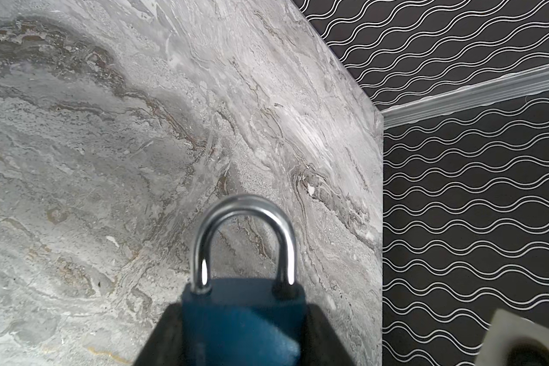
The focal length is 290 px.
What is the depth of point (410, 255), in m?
0.661
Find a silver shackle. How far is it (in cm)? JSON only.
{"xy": [242, 204], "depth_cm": 8.6}
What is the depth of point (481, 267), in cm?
56.2
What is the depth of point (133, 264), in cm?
27.5
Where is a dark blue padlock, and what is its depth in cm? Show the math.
Location: (242, 316)
Opposite edges: (182, 309), (305, 305)
Size in the image = sqrt((305 - 182)^2 + (309 - 305)^2) = 123 px
True size ≈ 3.5 cm
Depth = focal length * true size / size in the image = 290 * 3.5 / 123 = 8.3 cm
